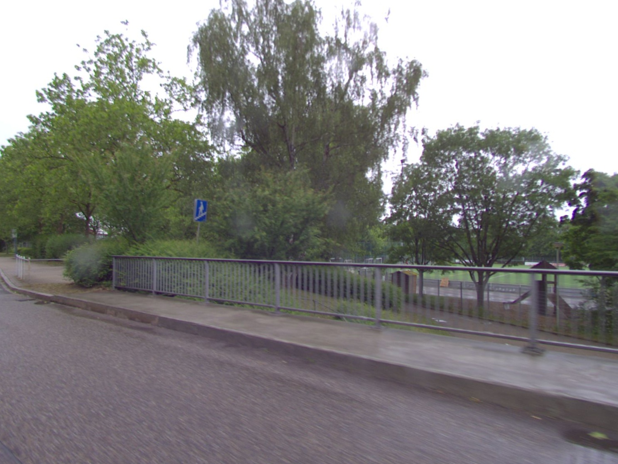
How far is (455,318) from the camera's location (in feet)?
97.8

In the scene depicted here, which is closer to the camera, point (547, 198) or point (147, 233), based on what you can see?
point (147, 233)

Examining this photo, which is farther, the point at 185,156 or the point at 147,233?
the point at 185,156

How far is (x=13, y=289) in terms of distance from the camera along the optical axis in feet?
51.1

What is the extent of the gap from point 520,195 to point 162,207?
1026 inches

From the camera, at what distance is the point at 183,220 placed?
55.0 feet

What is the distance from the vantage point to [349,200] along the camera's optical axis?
21.3 metres

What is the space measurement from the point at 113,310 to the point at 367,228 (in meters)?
13.1

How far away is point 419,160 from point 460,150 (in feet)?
24.4

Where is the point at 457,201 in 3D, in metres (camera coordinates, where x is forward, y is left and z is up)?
(29.56, -10.22, 2.07)

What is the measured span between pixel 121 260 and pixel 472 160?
72.5 ft

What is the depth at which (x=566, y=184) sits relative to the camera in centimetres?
2576

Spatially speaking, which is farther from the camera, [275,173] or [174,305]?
[275,173]

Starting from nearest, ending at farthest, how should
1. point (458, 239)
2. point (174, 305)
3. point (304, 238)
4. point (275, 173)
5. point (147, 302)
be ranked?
1. point (174, 305)
2. point (147, 302)
3. point (304, 238)
4. point (275, 173)
5. point (458, 239)

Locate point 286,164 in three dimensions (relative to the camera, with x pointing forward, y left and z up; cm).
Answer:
(1957, 111, 309)

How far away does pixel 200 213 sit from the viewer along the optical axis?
16.8 metres

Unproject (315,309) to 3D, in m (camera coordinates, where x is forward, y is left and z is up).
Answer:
(16.28, -0.22, -2.95)

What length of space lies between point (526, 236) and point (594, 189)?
17.4 ft

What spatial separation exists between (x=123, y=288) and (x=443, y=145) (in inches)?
925

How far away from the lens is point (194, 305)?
10.4 metres

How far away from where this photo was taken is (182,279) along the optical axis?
967 centimetres

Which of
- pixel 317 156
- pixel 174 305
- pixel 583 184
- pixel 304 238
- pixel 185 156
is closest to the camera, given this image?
pixel 174 305

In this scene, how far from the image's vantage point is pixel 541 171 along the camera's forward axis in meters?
26.9
